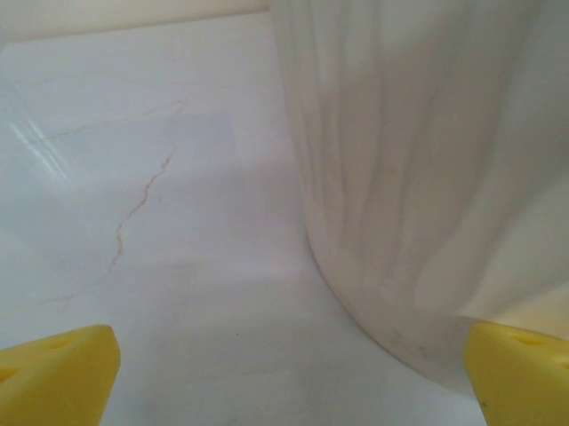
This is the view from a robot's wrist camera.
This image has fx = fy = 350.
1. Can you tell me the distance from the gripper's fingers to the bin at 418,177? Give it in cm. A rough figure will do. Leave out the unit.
5
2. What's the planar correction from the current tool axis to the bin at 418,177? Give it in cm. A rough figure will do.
right by 3; up by 4
